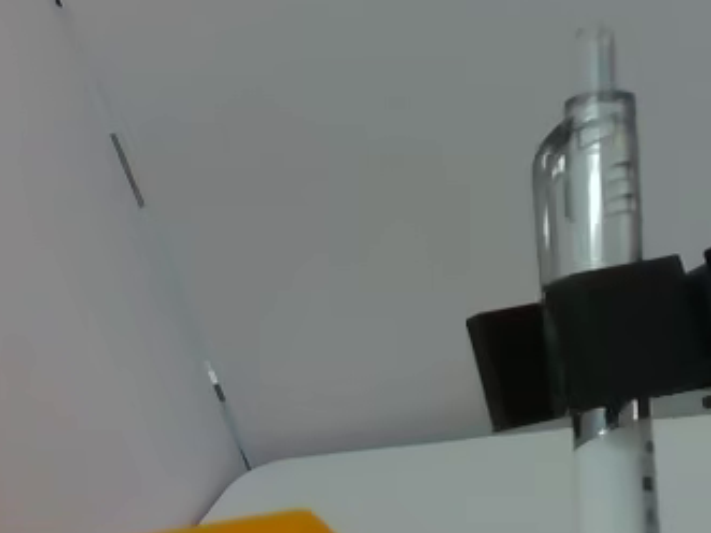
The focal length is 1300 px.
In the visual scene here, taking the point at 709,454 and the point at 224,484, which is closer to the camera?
the point at 709,454

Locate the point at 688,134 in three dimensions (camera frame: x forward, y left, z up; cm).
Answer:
(62.6, -15.7, 6.3)

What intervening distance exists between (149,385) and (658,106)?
0.307 m

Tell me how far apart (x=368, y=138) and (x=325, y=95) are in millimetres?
31

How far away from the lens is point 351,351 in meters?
0.727

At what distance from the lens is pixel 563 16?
62.2cm

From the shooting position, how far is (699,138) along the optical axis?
0.626 meters

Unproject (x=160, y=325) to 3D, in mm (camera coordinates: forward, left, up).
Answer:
(735, 110, -33)

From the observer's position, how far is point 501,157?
657 millimetres

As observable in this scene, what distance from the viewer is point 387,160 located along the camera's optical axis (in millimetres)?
676

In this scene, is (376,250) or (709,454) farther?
(376,250)

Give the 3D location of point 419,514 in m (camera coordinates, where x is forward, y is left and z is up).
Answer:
(0.646, -0.032, -0.122)

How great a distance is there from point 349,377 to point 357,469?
0.172 feet

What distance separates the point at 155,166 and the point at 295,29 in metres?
0.116

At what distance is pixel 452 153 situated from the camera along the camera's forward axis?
26.15 inches

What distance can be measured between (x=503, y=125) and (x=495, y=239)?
0.061m

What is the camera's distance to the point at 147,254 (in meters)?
0.735

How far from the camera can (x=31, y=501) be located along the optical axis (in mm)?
617

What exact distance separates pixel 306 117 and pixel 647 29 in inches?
6.97

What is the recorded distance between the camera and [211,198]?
715mm
